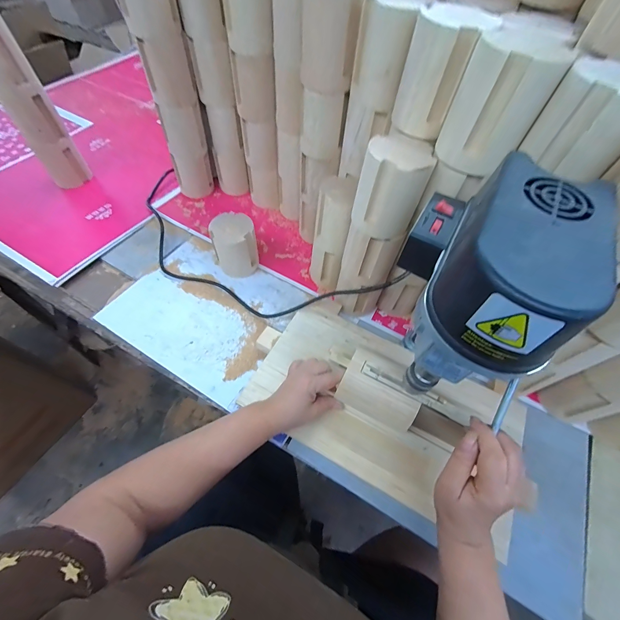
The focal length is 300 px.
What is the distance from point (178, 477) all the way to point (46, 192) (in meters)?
0.756

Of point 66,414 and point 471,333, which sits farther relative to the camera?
point 66,414

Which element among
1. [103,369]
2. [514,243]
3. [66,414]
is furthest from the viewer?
[103,369]

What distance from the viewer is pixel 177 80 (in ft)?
1.724

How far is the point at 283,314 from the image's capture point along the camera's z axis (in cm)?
54.1

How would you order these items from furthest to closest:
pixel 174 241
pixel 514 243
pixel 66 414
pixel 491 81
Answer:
pixel 66 414
pixel 174 241
pixel 491 81
pixel 514 243

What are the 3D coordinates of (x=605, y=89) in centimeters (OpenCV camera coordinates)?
(22.4, -16.7, 22.7)

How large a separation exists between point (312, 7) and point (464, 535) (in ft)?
1.945

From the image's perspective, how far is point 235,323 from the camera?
1.767ft

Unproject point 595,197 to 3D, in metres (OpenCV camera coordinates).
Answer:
(0.204, -0.081, 0.214)

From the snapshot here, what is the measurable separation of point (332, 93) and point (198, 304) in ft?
1.315

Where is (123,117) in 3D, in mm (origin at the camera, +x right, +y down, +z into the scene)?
(-551, -566, 882)

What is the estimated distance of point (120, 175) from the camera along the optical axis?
2.458ft

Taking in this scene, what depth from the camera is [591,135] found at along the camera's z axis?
0.244 metres

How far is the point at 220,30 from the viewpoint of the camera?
1.524ft

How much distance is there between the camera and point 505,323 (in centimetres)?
17.3

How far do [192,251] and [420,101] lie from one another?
48.3 cm

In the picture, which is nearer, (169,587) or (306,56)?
(169,587)

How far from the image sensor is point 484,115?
28.1 centimetres

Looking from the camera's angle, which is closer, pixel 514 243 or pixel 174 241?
pixel 514 243

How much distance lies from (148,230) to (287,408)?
19.73 inches

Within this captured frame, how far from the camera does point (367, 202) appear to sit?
369mm

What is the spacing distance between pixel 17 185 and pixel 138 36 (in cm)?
49.6
